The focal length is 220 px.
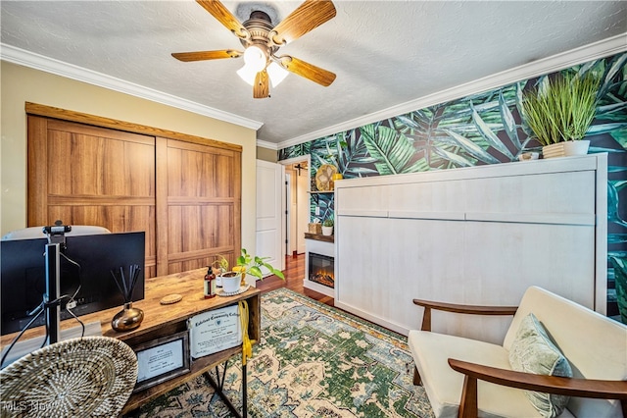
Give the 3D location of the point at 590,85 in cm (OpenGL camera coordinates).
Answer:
(205, 91, -161)

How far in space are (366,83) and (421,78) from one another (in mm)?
525

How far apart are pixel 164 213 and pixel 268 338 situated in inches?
73.0

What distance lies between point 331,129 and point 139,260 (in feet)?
10.2

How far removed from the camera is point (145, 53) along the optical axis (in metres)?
1.85

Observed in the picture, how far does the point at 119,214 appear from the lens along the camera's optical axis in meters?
2.29

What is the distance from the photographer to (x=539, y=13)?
1.42 metres

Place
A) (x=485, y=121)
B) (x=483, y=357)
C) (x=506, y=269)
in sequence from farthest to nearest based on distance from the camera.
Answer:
(x=485, y=121) → (x=506, y=269) → (x=483, y=357)

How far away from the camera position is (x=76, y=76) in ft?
6.80

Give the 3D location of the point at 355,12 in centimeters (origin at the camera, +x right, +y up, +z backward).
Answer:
(27, 127, -141)

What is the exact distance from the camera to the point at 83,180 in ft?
6.91

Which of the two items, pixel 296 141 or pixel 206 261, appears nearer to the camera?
pixel 206 261

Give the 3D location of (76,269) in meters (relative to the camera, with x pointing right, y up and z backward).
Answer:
(-1.03, -0.26, -0.95)

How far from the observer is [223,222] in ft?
10.2

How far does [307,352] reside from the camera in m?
2.04

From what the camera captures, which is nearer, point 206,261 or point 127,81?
point 127,81

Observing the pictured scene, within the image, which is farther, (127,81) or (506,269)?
(127,81)

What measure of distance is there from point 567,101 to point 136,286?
3125 mm

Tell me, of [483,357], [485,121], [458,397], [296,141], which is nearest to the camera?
[458,397]

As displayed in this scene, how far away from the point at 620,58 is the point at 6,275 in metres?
3.82

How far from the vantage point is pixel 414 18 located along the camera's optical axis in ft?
4.76

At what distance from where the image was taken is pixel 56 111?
1.98 m

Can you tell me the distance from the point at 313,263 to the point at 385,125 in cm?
237
